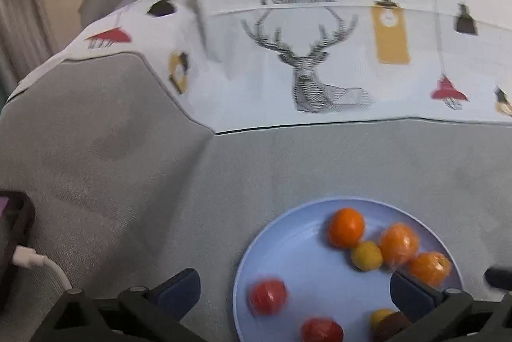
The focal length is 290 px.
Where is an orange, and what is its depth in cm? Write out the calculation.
Pixel: (345, 230)
Endpoints: (340, 247), (352, 209)
Size in the image = √((352 − 340)² + (247 − 209)²) = 40 px
Physical size ≈ 3.7 cm
Distance = focal length × physical size ÷ size in the image = 290 × 3.7 ÷ 40 = 26.8 cm
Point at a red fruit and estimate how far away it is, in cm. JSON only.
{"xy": [321, 335], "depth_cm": 19.8}
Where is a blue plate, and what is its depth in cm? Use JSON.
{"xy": [290, 250], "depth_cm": 26.3}
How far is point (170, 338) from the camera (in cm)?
6.6
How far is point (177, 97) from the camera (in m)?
0.327
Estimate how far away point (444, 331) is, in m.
0.069
